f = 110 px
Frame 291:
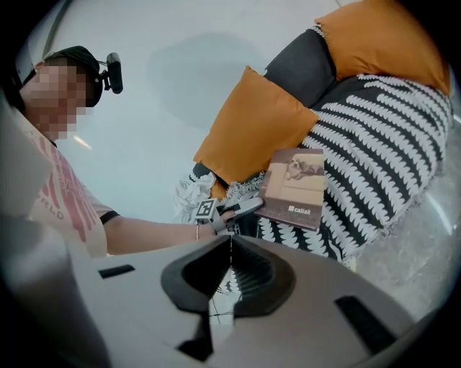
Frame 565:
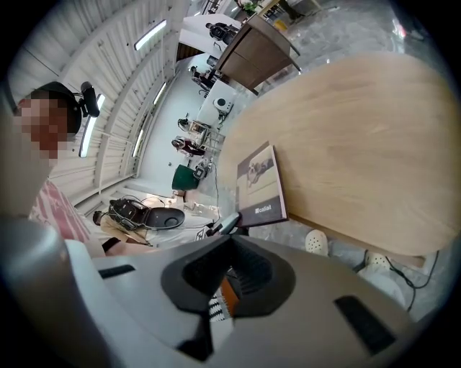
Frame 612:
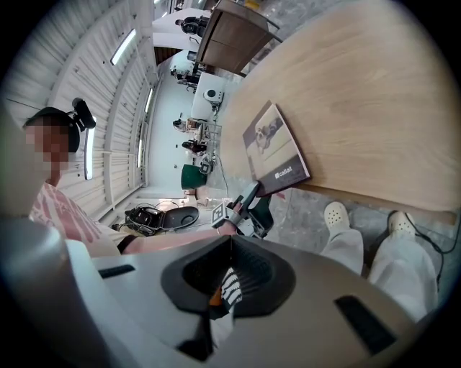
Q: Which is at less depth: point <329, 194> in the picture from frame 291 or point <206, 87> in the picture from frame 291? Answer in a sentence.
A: Point <329, 194> in the picture from frame 291 sits closer.
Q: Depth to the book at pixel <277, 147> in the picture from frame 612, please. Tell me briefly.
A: Roughly 0.258 meters.
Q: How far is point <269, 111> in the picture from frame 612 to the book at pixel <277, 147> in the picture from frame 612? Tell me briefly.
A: 0.118 meters
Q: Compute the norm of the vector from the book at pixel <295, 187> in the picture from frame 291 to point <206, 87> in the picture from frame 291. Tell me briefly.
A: Close to 0.575 meters.
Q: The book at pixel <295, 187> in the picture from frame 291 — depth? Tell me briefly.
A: 0.251 meters or so.
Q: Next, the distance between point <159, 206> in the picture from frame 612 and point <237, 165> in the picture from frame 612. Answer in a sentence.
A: My estimate is 3.172 meters.
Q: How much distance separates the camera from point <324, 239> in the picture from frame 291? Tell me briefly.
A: Depth: 0.200 meters.
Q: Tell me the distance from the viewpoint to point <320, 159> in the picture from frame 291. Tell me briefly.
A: 0.257 meters.
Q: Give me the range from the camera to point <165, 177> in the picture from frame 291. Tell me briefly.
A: 0.718 meters.
